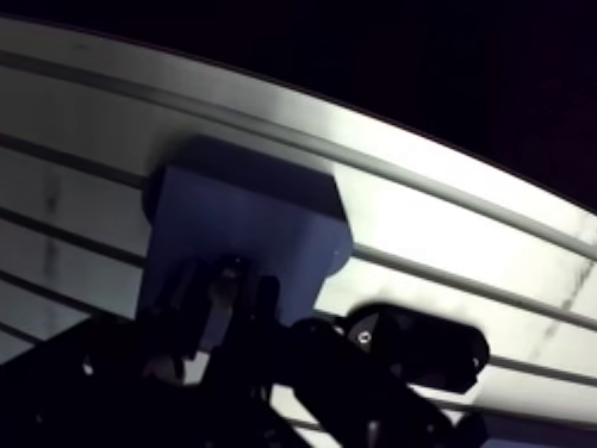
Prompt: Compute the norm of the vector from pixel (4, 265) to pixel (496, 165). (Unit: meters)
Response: 0.326

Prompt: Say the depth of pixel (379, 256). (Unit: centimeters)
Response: 27.0

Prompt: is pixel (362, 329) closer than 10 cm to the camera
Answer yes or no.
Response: no

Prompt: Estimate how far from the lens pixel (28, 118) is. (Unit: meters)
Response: 0.231

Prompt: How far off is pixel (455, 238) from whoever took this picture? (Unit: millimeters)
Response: 258

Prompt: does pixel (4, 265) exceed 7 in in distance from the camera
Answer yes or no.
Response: yes

